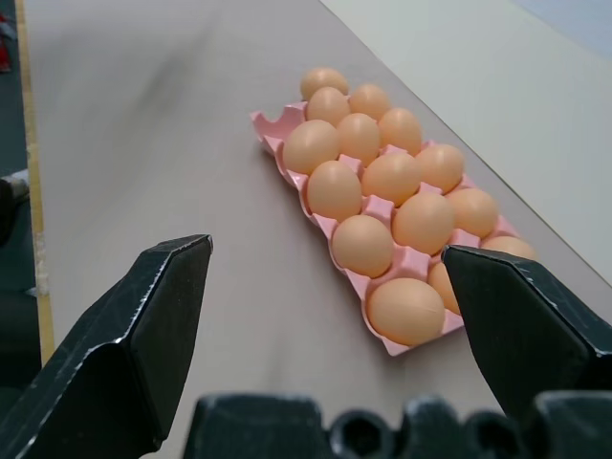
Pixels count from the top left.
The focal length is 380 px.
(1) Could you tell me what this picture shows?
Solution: A pink tray filled with light brown eggs sits on a pale tabletop, with the dark fingers of a gripper in the foreground.
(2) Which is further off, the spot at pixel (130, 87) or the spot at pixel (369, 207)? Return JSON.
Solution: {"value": "spot at pixel (130, 87)"}
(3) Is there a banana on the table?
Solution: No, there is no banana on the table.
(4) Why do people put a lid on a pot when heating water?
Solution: A lid traps the heat so the water boils faster.
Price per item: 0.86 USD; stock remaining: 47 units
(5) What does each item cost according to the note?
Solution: Each item costs 0.86 USD.
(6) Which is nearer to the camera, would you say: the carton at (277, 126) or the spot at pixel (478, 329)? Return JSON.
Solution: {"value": "spot at pixel (478, 329)"}
